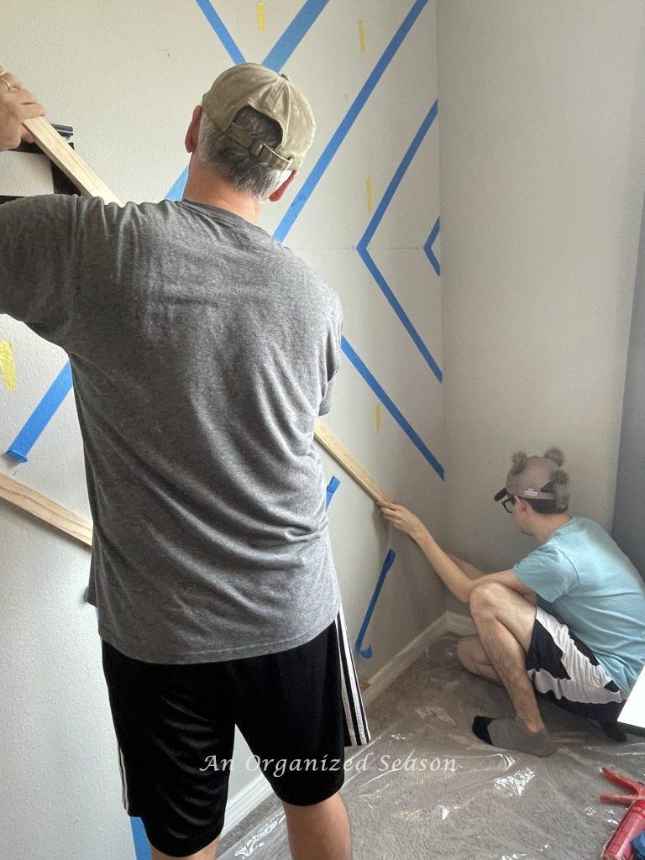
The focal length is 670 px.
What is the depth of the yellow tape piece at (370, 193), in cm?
214.3
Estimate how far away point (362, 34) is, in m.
2.023
